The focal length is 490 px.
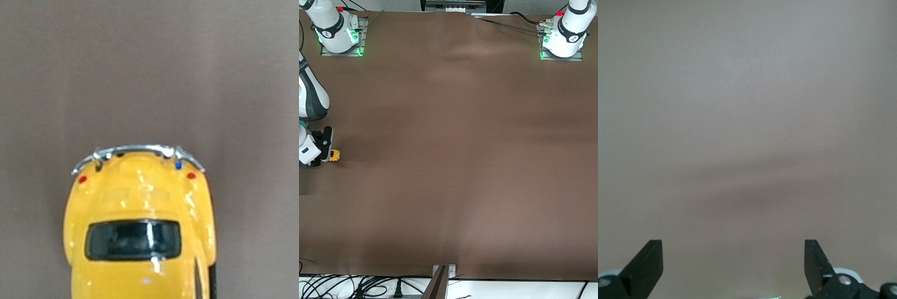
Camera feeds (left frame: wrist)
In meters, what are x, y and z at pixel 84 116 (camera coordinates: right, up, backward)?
(-0.023, 0.012, -0.180)

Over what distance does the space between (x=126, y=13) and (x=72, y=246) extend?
0.083 metres

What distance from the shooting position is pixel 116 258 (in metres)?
0.136

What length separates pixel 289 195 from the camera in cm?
17.7

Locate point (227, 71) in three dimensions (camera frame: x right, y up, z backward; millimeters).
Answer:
(28, 28, -173)

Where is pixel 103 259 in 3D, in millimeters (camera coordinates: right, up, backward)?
(-13, -30, -136)

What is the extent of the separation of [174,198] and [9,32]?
0.291 ft

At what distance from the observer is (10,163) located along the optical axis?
0.611 feet

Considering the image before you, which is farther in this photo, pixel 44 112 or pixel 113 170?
pixel 44 112

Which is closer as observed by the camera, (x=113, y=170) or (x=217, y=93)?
(x=113, y=170)

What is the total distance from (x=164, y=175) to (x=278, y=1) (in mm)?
75

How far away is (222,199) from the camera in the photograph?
0.180m

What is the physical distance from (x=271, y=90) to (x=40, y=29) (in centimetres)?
8.5

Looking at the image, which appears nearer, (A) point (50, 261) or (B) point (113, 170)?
(B) point (113, 170)

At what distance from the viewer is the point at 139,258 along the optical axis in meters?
0.135

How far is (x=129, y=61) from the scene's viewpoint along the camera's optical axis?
17.6cm

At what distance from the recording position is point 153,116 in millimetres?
178

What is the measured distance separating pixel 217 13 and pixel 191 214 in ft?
0.238

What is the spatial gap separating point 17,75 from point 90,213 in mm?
68

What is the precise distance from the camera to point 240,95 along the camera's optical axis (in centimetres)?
17.3

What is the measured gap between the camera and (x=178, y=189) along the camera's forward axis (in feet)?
0.468
